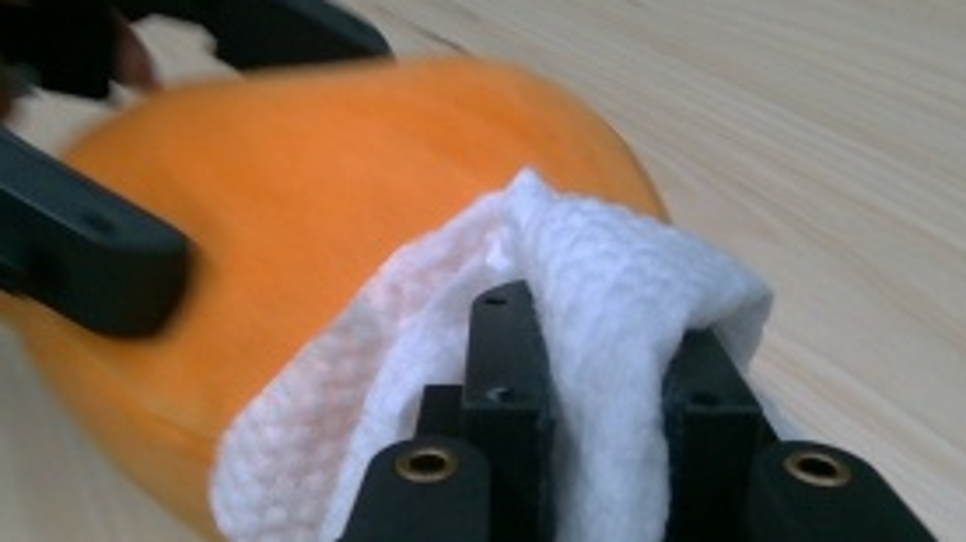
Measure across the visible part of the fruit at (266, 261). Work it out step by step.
Actual span ≈ 9.6 cm
Edges: (77, 414), (510, 65)
Apparent span = √((510 - 77)² + (414 - 65)²) = 556 px
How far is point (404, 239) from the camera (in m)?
0.099
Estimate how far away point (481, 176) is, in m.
0.107
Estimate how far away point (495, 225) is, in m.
0.102
